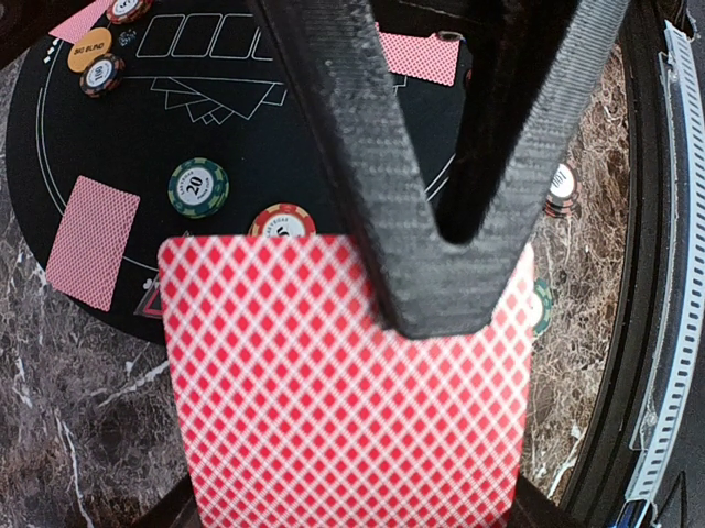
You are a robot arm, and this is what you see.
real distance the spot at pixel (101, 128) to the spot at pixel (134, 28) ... 10.1 centimetres
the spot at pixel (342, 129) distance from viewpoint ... 4.4 centimetres
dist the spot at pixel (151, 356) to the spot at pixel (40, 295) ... 11.9 centimetres
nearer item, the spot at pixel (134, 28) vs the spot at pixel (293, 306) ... the spot at pixel (293, 306)
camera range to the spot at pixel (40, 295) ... 24.0 centimetres
